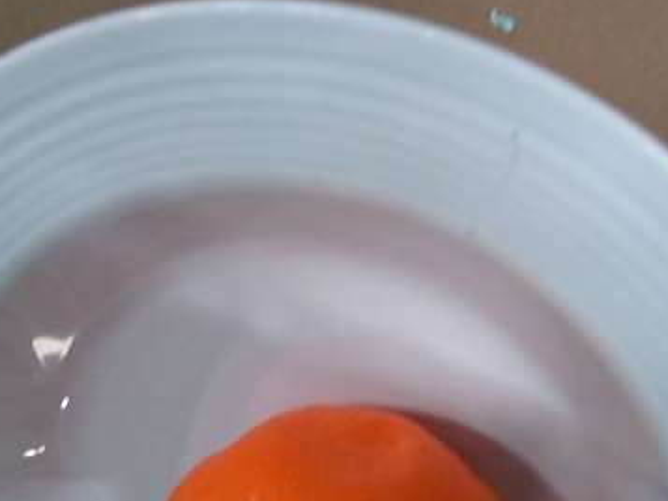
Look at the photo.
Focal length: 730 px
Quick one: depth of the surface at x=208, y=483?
12.9 cm.
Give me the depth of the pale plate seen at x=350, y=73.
11.4 cm.
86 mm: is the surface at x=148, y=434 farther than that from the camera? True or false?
True.
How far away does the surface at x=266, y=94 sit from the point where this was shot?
12.1 cm.
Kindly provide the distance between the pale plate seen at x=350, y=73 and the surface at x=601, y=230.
4.7 cm.
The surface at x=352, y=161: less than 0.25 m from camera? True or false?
True.
